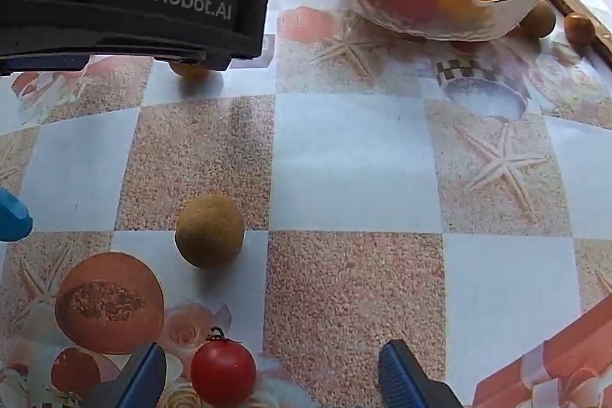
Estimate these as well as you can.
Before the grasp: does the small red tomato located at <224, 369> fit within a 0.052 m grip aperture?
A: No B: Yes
B: Yes

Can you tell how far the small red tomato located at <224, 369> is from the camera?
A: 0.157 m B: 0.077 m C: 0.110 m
C: 0.110 m

